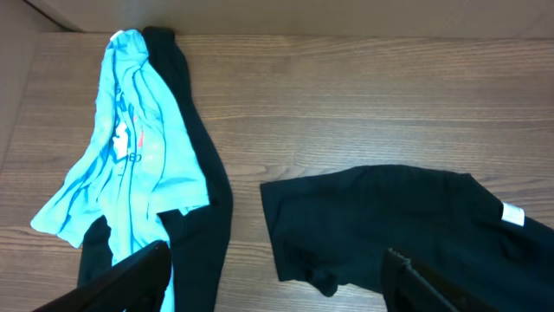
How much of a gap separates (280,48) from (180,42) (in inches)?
7.66

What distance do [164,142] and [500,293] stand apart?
0.556 m

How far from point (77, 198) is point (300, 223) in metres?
0.360

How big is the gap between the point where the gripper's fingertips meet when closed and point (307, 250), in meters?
0.345

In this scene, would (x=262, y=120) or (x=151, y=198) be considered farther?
(x=262, y=120)

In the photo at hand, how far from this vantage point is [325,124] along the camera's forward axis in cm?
48.6

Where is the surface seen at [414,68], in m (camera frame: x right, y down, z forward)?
(0.244, -0.158, 0.502)

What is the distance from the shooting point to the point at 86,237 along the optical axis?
0.446 metres

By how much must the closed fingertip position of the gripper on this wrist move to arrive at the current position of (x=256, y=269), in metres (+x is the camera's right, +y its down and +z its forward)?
(-0.033, 0.141, 0.342)

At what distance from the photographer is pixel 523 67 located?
0.492 m

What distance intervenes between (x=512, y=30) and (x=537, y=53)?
69mm

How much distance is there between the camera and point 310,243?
1.388ft

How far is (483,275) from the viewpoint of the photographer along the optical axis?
412mm

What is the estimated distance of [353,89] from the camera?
49.8 cm

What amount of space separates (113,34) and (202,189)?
376mm

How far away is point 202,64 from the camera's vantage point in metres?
0.525

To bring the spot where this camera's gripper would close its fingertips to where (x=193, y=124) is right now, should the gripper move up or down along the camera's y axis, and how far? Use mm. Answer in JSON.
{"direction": "up", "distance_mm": 89}

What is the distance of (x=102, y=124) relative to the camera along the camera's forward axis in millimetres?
450

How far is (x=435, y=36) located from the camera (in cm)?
50.8

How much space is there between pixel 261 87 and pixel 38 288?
0.491 metres

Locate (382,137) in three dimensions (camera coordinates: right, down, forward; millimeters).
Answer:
(176, -33, 475)

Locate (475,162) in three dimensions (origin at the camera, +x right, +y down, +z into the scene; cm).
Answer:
(32.4, 0.9, 45.8)

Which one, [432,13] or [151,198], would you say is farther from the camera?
[432,13]

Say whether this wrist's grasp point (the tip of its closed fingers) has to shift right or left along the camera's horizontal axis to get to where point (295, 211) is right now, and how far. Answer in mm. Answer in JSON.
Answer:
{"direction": "right", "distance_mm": 28}

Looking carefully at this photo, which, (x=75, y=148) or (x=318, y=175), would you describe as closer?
(x=318, y=175)
